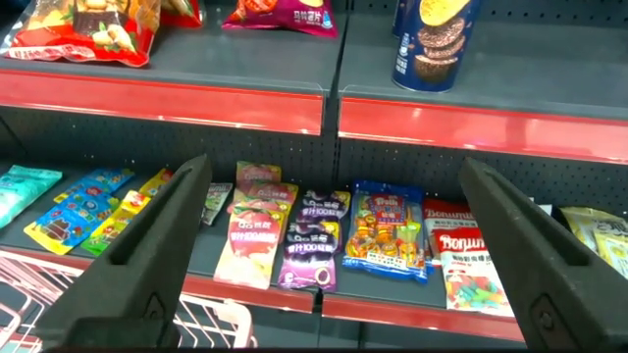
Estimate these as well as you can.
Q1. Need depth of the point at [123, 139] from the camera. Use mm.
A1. Roughly 797 millimetres

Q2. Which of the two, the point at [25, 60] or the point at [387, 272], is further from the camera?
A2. The point at [387, 272]

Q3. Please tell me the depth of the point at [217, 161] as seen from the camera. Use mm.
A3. Roughly 797 millimetres

